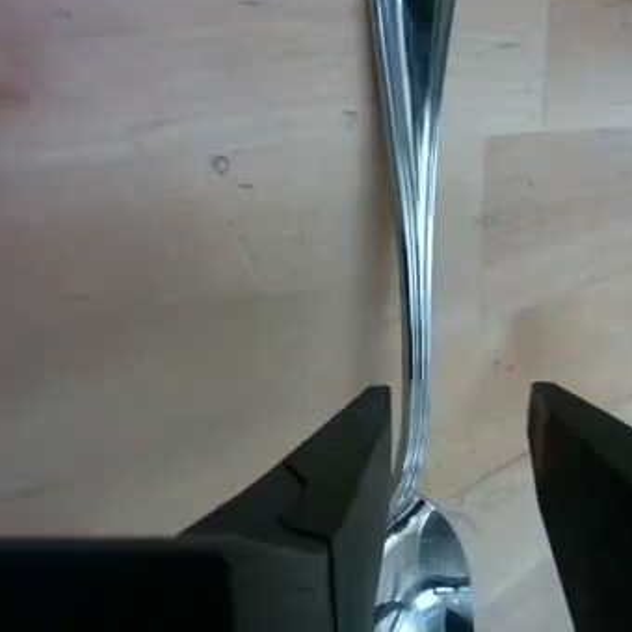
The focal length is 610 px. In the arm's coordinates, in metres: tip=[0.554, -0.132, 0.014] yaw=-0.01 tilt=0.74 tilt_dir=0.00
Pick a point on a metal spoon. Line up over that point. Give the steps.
Metal spoon: at (411, 242)
Spot straight below the gripper: (381, 367)
Error right in the picture ≈ 0.005 m
Error up in the picture ≈ 0.027 m
Picture right, in the arm's axes = (cos(yaw), sin(yaw)) = (cos(-0.01), sin(-0.01)) = (1.000, -0.010)
Picture up, in the arm's axes = (-sin(yaw), cos(yaw)) = (0.010, 1.000)
Move = error right × picture right + error up × picture up = 0.005 × (1.000, -0.010) + 0.027 × (0.010, 1.000) = (0.005, 0.027) m
Goal = tip + move = (0.554, -0.132) + (0.005, 0.027) = (0.559, -0.105) m
Distance to move = √(0.005² + 0.027²) = 0.027 m
Lined up to begin with (within 0.02 m)? 0.027 ≥ 0.02, so no
